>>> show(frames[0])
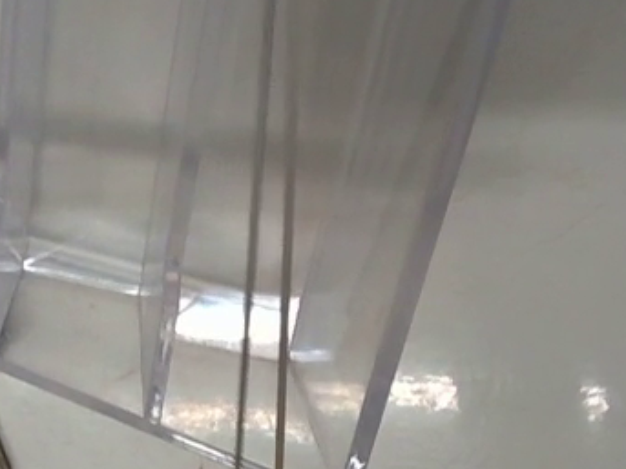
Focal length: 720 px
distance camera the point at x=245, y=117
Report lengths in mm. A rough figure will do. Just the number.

153

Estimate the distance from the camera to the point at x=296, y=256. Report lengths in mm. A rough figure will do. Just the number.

161

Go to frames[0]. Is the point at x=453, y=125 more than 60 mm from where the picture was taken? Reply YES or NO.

YES

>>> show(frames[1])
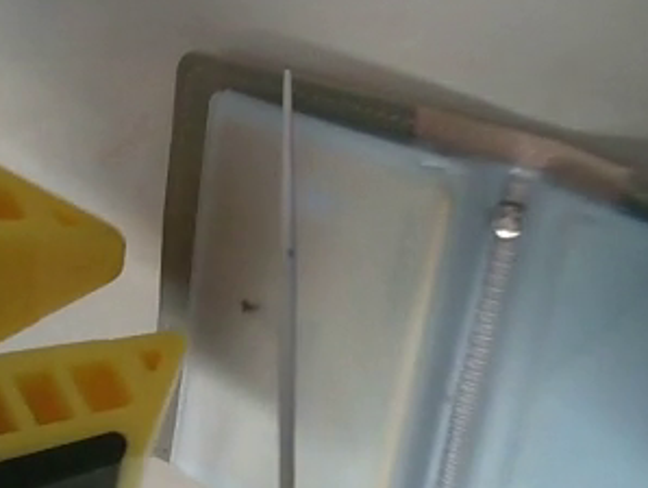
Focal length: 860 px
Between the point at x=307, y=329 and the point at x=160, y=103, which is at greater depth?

point at x=160, y=103

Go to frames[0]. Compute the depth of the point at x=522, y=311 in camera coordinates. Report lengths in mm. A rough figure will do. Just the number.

159

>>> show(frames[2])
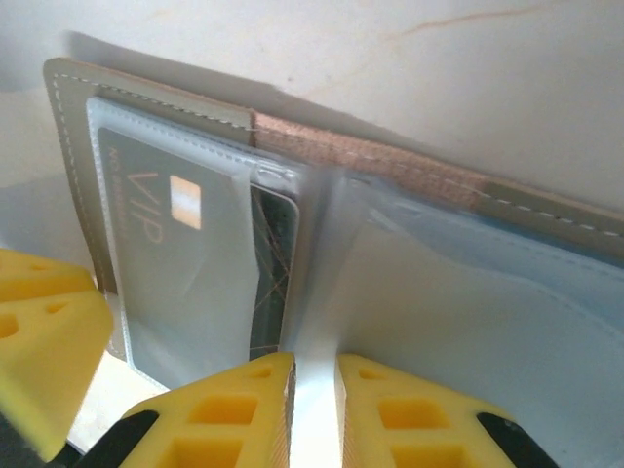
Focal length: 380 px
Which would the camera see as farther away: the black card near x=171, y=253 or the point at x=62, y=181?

point at x=62, y=181

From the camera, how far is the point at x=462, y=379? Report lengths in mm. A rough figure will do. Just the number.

82

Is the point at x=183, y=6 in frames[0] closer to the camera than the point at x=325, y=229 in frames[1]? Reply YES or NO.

YES

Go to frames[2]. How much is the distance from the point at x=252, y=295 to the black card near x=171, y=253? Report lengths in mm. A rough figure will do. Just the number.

25

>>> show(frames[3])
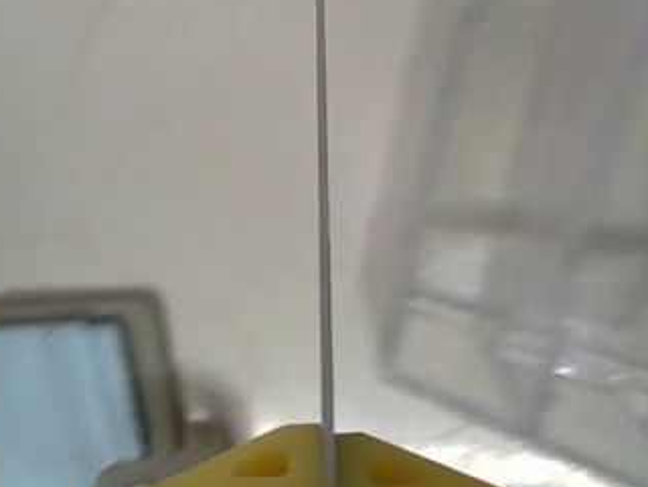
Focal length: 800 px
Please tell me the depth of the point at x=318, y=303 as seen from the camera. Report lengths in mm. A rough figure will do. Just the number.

223

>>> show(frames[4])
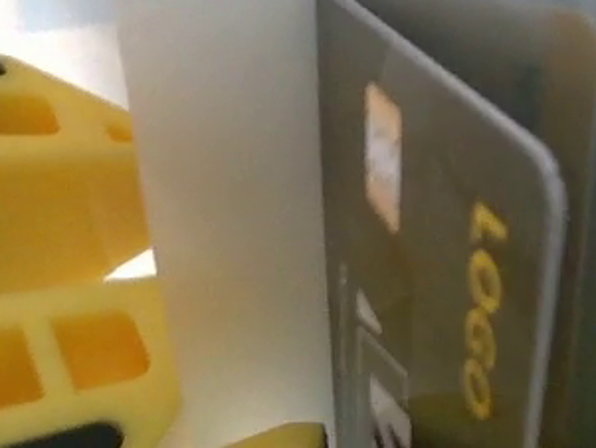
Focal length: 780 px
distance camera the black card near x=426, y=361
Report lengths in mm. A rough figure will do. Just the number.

68

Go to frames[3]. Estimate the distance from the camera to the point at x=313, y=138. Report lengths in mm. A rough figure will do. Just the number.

212

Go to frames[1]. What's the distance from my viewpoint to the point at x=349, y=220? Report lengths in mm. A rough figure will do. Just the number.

168

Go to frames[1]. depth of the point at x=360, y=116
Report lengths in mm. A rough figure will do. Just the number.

173

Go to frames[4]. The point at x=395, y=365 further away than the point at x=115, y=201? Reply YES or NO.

NO

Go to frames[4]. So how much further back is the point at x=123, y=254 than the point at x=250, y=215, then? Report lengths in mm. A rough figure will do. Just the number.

47

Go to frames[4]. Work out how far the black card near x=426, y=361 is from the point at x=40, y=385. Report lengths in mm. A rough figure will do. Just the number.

47

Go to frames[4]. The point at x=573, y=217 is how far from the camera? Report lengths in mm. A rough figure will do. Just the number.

74

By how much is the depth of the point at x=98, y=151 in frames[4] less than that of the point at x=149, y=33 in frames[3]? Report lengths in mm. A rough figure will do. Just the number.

97

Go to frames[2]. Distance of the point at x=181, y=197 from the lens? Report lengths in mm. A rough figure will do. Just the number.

88

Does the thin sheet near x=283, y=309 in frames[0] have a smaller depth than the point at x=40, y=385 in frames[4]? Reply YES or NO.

NO

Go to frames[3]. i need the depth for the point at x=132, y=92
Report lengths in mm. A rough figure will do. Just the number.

227

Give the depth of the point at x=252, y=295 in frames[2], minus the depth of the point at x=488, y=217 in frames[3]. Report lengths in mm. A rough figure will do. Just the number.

-110

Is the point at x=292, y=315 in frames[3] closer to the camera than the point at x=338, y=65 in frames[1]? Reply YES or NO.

NO

